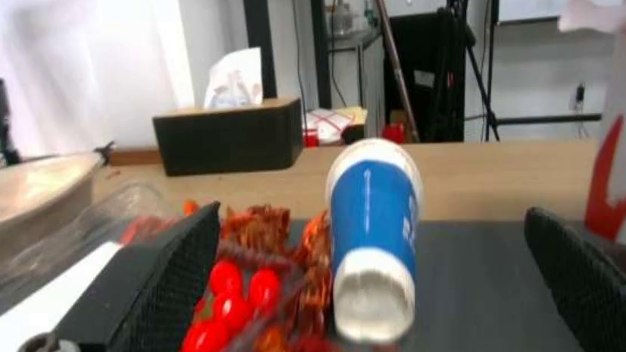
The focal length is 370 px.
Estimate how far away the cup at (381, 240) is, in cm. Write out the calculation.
Actual size ≈ 6.6 cm
Edge pixels: (330, 240), (415, 240)
Apparent size = 415 - 330 = 85 px
Depth = focal length × actual size / apparent size = 370 × 6.6 / 85 = 28.7 cm
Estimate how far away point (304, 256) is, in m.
0.329
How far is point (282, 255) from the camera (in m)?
0.337
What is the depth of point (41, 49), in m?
0.735
